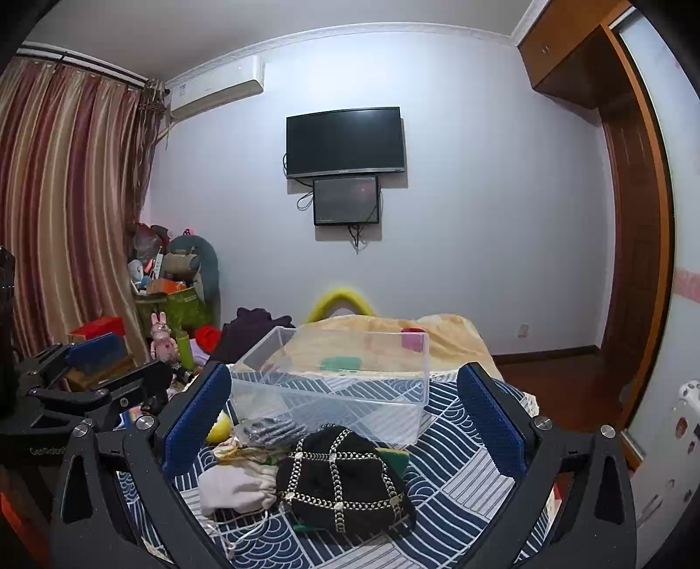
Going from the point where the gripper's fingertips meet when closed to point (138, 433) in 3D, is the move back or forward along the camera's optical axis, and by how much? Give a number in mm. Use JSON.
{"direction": "back", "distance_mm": 72}

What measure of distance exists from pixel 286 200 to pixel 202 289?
829mm

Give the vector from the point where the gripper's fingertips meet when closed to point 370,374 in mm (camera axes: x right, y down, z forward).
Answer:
(45, 101, 298)

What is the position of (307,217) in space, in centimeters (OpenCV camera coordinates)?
(-22.3, -47.0, 168.5)

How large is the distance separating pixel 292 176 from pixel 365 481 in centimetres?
168.2

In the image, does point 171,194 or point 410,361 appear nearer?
point 410,361

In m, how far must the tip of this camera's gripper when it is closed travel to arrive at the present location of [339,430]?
0.148

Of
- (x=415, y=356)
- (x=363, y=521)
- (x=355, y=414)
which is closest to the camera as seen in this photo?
(x=363, y=521)

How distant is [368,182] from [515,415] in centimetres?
159.7

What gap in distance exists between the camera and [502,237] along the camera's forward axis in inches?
59.29

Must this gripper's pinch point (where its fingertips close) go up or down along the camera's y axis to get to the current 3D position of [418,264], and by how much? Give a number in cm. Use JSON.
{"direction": "up", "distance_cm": 20.2}

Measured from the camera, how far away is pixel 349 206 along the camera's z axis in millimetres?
1560

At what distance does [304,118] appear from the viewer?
1.481m

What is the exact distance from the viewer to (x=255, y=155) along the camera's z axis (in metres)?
1.642

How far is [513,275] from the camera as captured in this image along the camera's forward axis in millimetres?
1547

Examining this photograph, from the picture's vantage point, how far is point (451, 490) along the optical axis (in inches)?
8.19

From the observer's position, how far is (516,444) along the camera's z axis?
0.061 metres

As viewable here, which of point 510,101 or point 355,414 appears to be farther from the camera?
point 510,101

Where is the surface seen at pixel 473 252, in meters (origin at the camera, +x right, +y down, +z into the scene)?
(0.825, -0.240, 1.563)

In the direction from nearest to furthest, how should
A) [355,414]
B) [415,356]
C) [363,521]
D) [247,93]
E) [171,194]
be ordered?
[363,521], [355,414], [415,356], [247,93], [171,194]

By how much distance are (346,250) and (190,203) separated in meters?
1.273

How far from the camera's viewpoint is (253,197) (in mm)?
1708

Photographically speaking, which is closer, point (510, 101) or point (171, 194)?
point (510, 101)

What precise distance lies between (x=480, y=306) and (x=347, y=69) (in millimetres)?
1864

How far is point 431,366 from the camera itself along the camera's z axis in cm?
75.2

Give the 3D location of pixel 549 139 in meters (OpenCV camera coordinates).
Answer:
(1.474, -1.076, 1.275)

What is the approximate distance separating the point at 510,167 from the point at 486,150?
0.652 ft
